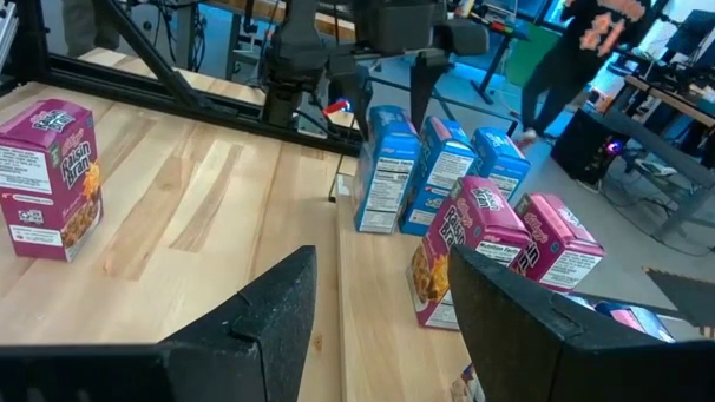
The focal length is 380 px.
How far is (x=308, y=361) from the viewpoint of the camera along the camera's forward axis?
13.35 inches

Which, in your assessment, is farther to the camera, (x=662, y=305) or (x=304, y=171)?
(x=662, y=305)

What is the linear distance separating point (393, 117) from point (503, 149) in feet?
0.420

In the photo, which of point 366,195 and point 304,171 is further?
point 304,171

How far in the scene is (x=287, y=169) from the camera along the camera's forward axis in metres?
0.575

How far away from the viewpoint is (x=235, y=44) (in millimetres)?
2396

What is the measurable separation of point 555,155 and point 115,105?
345.7 centimetres

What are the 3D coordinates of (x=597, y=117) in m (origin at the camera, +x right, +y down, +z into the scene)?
(1.928, -0.674, 3.068)

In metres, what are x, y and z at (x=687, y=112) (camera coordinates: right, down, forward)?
(2.326, -0.625, 2.691)

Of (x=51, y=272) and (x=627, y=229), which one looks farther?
(x=627, y=229)

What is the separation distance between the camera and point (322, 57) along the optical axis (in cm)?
34.8

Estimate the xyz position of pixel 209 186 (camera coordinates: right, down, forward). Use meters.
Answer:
(-0.190, -0.018, 0.489)

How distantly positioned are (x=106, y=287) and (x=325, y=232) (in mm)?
236

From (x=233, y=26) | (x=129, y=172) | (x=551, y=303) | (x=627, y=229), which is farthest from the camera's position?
(x=627, y=229)

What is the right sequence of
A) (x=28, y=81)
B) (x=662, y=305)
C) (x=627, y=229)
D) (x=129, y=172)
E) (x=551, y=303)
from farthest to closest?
(x=627, y=229) > (x=662, y=305) > (x=28, y=81) > (x=129, y=172) > (x=551, y=303)

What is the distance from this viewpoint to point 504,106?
399.4 centimetres

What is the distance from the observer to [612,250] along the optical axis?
7.721 ft

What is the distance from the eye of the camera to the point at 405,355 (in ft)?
1.049

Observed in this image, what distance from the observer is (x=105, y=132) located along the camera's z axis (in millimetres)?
513

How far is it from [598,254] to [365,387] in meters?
0.211

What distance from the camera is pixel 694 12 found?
10.930 ft

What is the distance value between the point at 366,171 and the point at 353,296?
5.48 inches

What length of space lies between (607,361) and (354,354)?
0.279 metres
